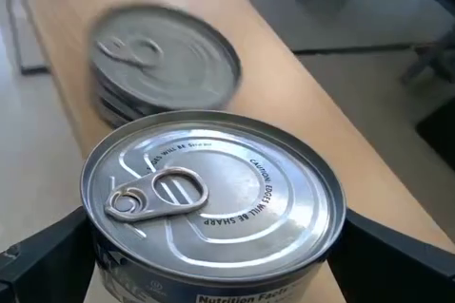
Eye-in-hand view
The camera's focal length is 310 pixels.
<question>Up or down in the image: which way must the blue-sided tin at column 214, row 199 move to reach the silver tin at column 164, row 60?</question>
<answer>Up.</answer>
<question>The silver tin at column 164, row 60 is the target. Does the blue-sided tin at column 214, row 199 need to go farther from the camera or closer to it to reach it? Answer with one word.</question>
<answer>Farther.</answer>
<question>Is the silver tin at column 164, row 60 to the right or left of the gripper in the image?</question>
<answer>Left.</answer>
